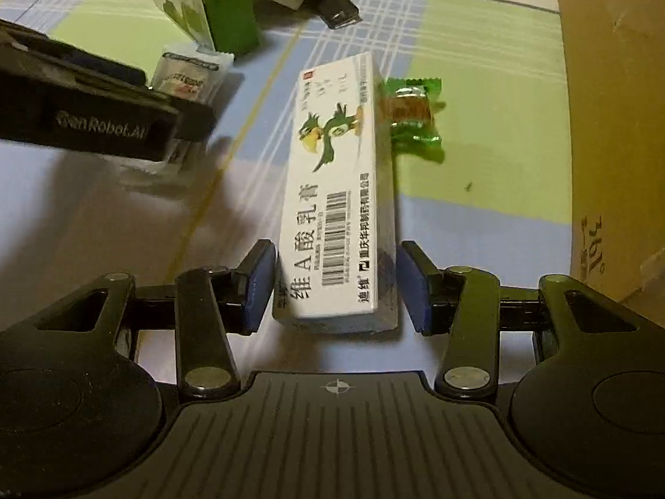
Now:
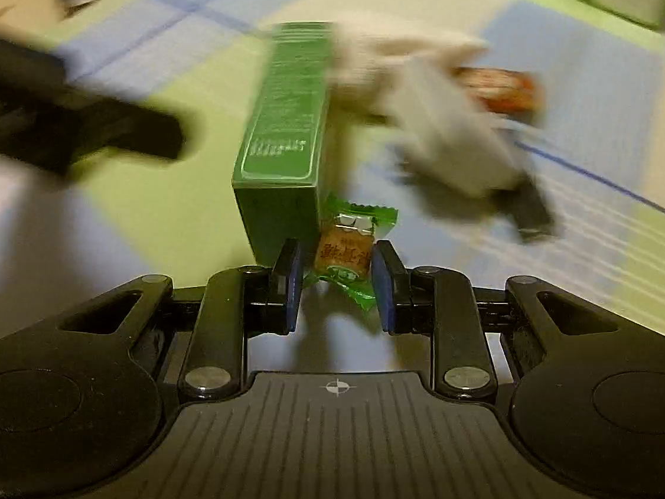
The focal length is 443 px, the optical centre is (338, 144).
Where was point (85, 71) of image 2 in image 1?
hidden
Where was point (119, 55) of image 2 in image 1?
[25, 12]
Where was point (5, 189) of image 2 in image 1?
out of view
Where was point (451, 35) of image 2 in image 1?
out of view
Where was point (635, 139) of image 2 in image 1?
out of view
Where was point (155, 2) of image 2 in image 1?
out of view
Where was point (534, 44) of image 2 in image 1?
out of view
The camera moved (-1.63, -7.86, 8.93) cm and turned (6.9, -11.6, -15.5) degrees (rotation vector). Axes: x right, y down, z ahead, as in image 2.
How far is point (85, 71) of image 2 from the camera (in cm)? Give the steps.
Same point in image 1: hidden, so can't triangulate
Depth ≈ 29.8 cm
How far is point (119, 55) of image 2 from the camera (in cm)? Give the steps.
Same point in image 1: (25, 12)
Lens distortion: too large to triangulate
Depth ≈ 30.9 cm
